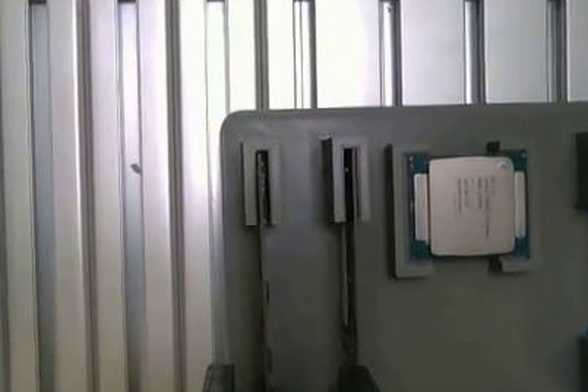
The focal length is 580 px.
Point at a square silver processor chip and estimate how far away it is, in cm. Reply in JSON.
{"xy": [471, 190], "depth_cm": 24.6}
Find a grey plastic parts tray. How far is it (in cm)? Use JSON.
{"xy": [468, 340], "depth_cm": 26.0}
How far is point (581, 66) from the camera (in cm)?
26.8
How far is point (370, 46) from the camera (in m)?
0.263
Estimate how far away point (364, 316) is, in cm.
25.8
